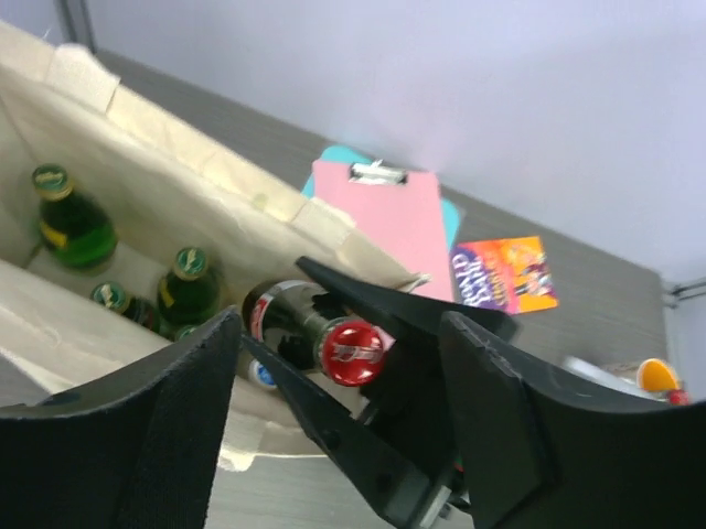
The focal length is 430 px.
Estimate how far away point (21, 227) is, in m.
0.40
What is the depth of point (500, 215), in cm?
78.2
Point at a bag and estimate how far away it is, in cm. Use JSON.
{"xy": [172, 190], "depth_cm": 33.7}
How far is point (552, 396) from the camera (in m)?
0.08
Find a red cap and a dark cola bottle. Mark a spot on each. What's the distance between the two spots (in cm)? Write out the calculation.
Red cap: pixel (351, 349), depth ≈ 18.4 cm
Dark cola bottle: pixel (292, 314), depth ≈ 23.0 cm
Gap in the image plane ≈ 3.3 cm
Depth gap = 23.0 - 18.4 = 4.6 cm
Straight-line distance = √(gap in the image plane² + depth gap²) = √(3.3² + 4.6²) = 5.7 cm
